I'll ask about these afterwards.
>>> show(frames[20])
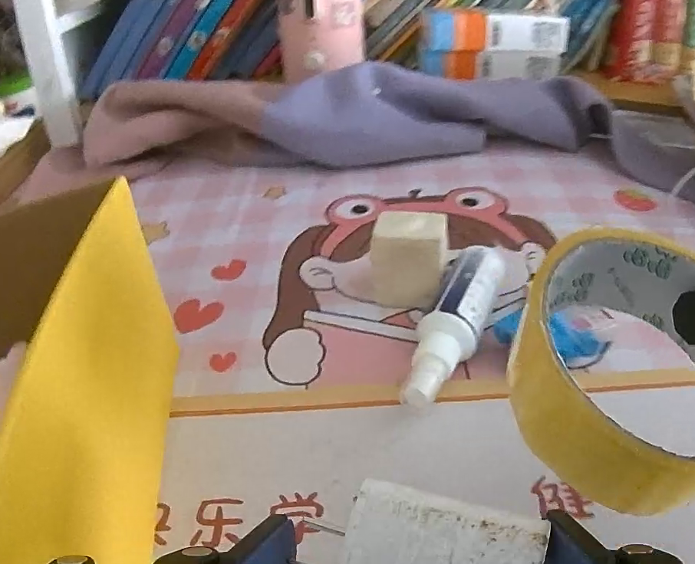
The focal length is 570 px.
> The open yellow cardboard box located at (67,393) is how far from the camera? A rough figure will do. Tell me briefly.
About 0.18 m from the camera.
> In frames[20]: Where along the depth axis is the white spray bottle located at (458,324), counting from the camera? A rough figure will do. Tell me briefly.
The camera is 0.28 m from the white spray bottle located at (458,324).
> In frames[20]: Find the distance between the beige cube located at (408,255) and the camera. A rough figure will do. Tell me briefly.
Looks like 0.32 m.
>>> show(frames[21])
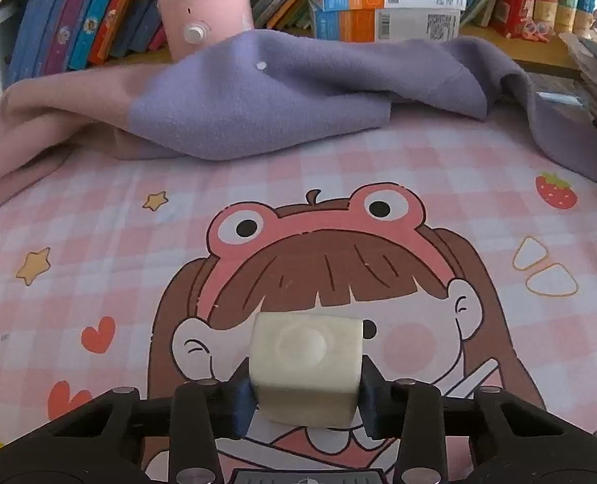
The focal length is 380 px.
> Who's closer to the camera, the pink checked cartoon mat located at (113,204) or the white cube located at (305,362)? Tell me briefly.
The white cube is closest.
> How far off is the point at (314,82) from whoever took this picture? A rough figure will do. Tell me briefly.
The depth is 0.27 m.
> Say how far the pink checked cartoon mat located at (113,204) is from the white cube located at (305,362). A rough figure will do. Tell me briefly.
About 0.22 m apart.
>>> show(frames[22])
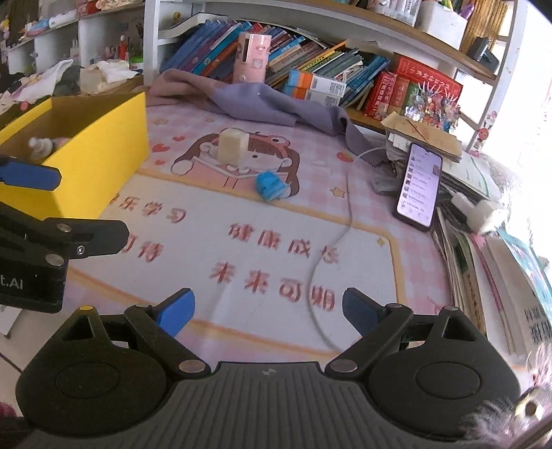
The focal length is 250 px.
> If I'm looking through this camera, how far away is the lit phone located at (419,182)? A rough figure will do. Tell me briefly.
About 0.38 m from the camera.
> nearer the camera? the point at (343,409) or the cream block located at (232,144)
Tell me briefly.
the point at (343,409)
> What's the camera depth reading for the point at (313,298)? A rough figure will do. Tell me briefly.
Maybe 0.26 m.
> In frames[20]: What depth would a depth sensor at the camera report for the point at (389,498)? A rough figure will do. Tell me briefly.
The camera is 0.13 m from the point at (389,498).
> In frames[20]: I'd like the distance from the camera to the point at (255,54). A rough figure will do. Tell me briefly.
0.61 m.
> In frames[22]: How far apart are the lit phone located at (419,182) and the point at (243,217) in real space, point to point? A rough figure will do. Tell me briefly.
Roughly 0.30 m.
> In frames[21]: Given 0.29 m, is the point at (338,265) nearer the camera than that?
yes
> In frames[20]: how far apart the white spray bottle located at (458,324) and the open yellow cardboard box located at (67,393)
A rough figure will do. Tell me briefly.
Roughly 0.19 m in a straight line.
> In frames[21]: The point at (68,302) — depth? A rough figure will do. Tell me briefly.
I'd say 0.22 m.
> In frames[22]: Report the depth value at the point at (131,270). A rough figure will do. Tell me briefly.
That's 0.24 m.
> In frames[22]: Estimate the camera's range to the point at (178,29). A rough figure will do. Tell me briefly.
It's about 0.52 m away.
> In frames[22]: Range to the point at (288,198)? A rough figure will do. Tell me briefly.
Estimated at 0.37 m.
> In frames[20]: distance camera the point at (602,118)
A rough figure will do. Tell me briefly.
About 0.48 m from the camera.
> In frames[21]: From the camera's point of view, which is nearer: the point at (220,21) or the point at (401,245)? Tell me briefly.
It looks like the point at (401,245) is nearer.
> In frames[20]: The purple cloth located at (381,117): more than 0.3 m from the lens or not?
yes
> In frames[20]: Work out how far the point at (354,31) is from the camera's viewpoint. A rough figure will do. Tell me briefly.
The camera is 0.53 m from the point at (354,31).
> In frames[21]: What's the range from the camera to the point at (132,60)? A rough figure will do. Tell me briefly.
Estimated at 0.37 m.
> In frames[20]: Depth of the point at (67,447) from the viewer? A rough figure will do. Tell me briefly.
Roughly 0.17 m from the viewpoint.
